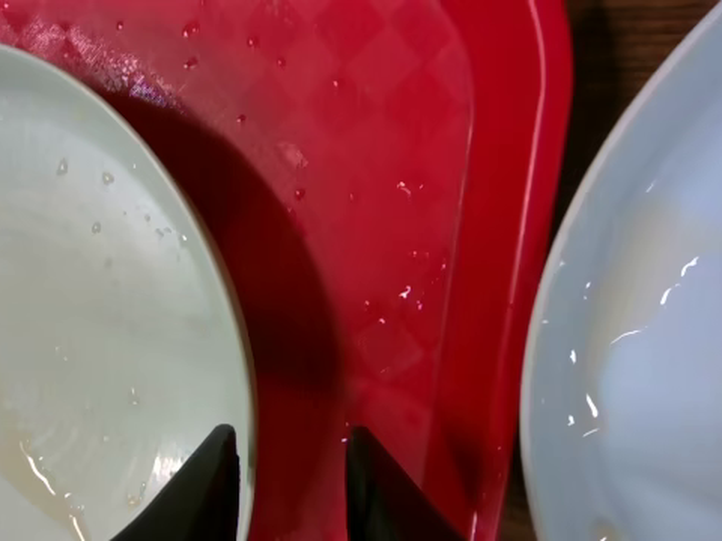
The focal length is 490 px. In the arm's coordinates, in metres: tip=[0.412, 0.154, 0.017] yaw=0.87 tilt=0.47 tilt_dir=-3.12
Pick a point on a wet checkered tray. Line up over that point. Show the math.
Wet checkered tray: pixel (348, 120)
Where the gripper would land: (324, 404)
Gap right in the image ≈ 0.004 m
Gap up in the image ≈ 0.066 m
Image right, in the arm's axes = (cos(yaw), sin(yaw)) = (cos(0.87), sin(0.87)) = (0.645, 0.764)
Image up, in the arm's axes = (-sin(yaw), cos(yaw)) = (-0.764, 0.645)
Move = gap right * image right + gap up * image up = 0.004 * (0.645, 0.764) + 0.066 * (-0.764, 0.645) = (-0.048, 0.046) m
Target = tip + move = (0.412, 0.154) + (-0.048, 0.046) = (0.364, 0.200) m
Length of the move = sqrt((-0.048)^2 + 0.046^2) = 0.066 m
Lined up already (within 0.02 m)? 0.066 >= 0.02, so no
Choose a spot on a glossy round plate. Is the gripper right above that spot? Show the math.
Glossy round plate: pixel (33, 368)
Where the gripper would land: (324, 404)
Gap right in the image ≈ -0.087 m
Gap up in the image ≈ 0.001 m
Image right, in the arm's axes = (cos(yaw), sin(yaw)) = (cos(0.87), sin(0.87)) = (0.645, 0.764)
Image up, in the arm's axes = (-sin(yaw), cos(yaw)) = (-0.764, 0.645)
Move = gap right * image right + gap up * image up = -0.087 * (0.645, 0.764) + 0.001 * (-0.764, 0.645) = (-0.057, -0.066) m
Target = tip + move = (0.412, 0.154) + (-0.057, -0.066) = (0.355, 0.088) m
Length of the move = sqrt((-0.057)^2 + (-0.066)^2) = 0.087 m
Lined up (within 0.02 m)? 0.087 >= 0.02, so no
